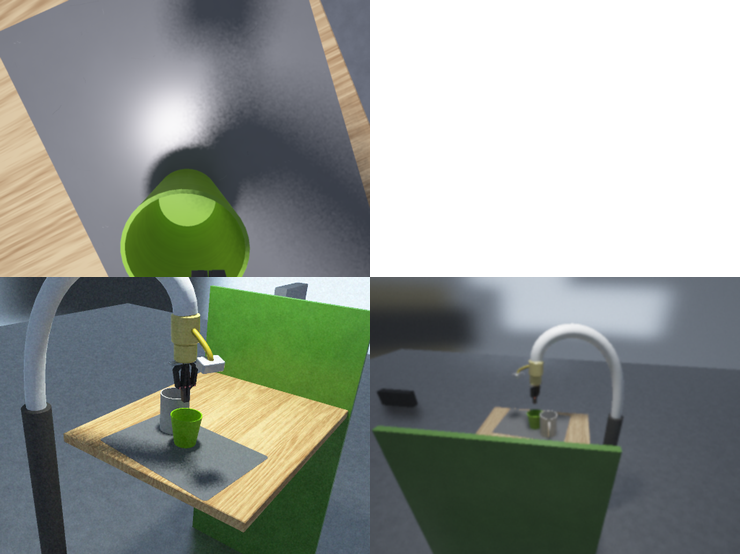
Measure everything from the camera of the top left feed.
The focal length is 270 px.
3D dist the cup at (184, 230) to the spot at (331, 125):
7 in
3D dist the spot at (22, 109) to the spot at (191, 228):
8 in
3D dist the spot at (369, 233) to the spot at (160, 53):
11 in
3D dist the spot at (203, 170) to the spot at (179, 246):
3 in
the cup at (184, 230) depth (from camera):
10 in
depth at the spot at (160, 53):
10 in
